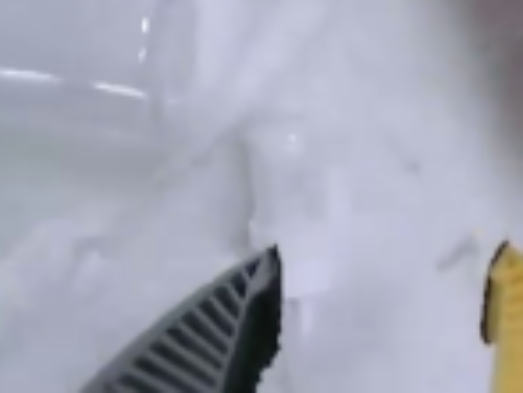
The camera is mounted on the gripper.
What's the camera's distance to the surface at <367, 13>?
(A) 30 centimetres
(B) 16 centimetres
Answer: B
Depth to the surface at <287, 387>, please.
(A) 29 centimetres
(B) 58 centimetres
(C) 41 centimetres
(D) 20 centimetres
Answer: D
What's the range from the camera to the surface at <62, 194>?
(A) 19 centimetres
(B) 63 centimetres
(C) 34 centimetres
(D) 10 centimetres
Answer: A
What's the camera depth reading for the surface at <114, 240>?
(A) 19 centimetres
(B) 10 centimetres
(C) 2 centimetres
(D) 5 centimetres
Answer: A
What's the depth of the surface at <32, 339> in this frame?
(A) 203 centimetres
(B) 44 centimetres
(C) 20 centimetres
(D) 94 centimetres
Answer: C
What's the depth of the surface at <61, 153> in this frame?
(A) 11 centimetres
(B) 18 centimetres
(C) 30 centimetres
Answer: B
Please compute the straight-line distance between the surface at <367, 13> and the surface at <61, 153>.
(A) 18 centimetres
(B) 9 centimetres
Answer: B
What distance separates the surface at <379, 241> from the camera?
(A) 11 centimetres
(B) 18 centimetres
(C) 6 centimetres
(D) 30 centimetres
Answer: B
